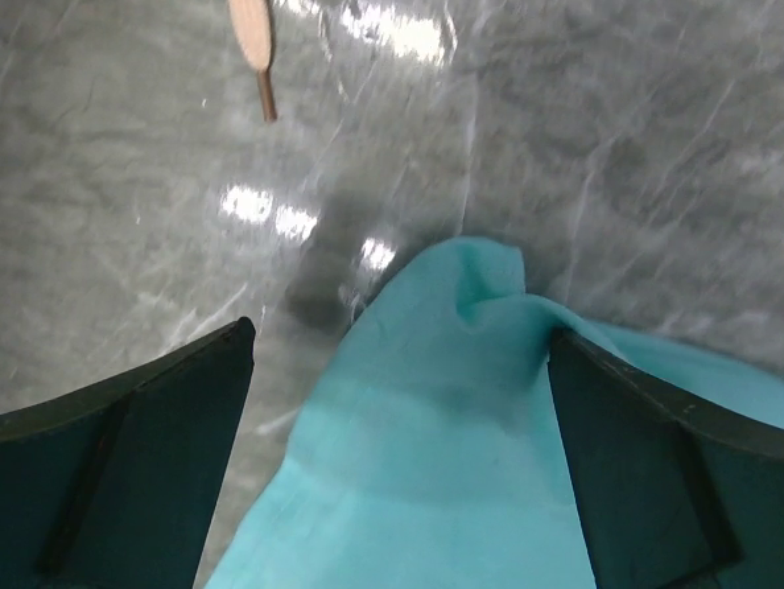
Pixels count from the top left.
Question: Tell the distance of the fingers tips to the teal cloth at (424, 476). Answer in m.
Answer: 0.058

